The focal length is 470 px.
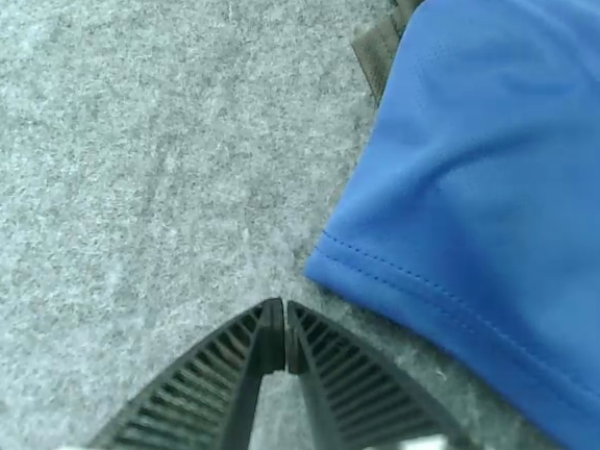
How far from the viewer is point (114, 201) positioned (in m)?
0.175

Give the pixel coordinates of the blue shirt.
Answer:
(500, 200)

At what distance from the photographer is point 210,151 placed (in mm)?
176

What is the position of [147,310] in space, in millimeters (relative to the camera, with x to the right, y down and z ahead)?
(-54, 30, 167)

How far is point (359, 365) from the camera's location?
10.1 cm

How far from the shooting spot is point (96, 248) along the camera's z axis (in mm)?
172

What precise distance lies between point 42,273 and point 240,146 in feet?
0.277

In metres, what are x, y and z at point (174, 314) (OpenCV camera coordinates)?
(-0.044, 0.031, 0.166)

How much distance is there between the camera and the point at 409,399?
0.091 metres

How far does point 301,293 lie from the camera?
16.7 cm

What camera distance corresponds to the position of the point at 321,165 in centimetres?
17.4

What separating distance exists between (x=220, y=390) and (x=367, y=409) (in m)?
0.030

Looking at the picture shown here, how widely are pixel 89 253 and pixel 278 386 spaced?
0.272 ft

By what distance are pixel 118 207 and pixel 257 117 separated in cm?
6.1

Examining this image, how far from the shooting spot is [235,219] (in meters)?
0.172
